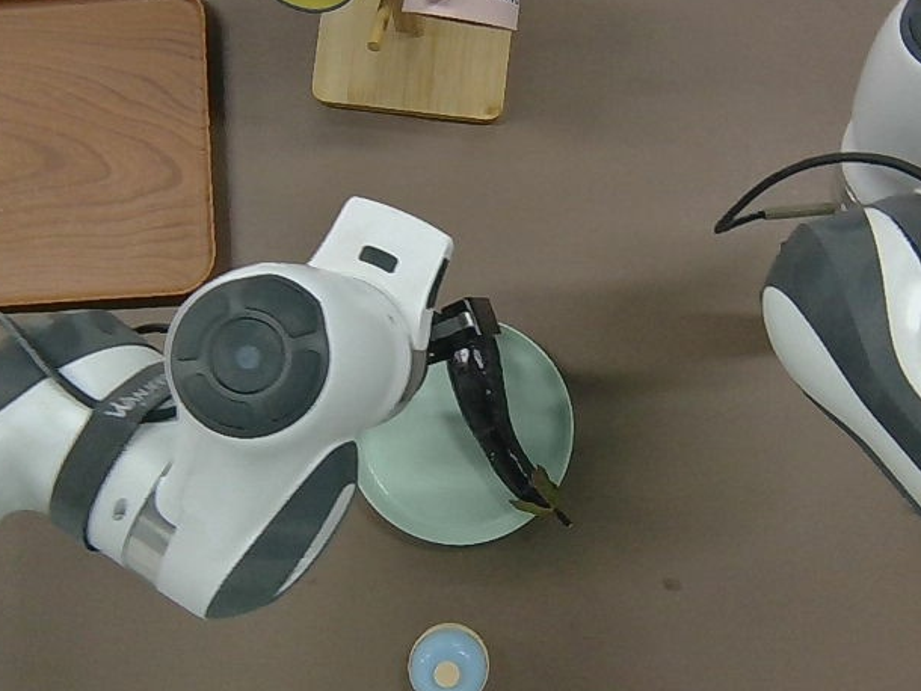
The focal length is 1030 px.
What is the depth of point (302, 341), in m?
0.441
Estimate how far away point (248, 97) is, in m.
0.876
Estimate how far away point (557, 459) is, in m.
0.832
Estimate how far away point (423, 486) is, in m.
0.842
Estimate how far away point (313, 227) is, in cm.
85.8
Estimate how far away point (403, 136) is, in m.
0.875
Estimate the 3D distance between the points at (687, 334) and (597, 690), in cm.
29.9
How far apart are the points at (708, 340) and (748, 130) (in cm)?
18.3
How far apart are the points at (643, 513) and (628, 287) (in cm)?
18.6
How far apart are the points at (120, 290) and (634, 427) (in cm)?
43.6
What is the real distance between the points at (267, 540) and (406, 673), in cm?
38.8
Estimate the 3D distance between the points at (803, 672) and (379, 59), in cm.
61.3
